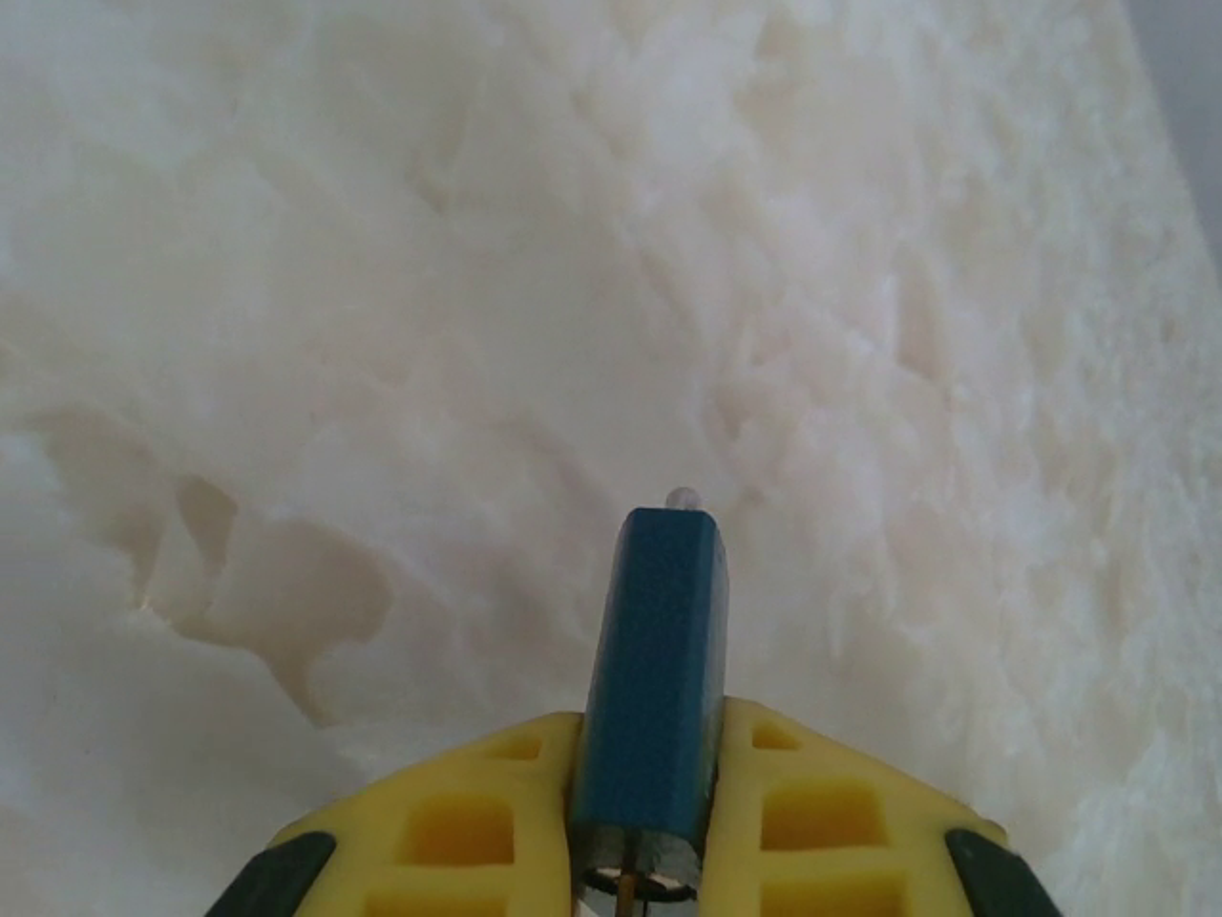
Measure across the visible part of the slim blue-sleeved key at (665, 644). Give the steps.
Real size: about 3.8 cm
Opposite edges: (628, 875), (687, 511)
Size in pixels = sqrt((687 - 628)^2 + (875 - 511)^2) = 369 px
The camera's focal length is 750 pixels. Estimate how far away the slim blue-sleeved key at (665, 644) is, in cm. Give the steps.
Distance from the camera = focal length * real size / size in pixels = 750 * 3.8 / 369 = 7.7 cm
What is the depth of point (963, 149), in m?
0.255
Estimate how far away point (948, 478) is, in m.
0.240
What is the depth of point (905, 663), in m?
0.223
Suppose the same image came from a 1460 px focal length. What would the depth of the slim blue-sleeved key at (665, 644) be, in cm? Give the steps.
Distance from the camera = focal length * real size / size in pixels = 1460 * 3.8 / 369 = 15.0 cm
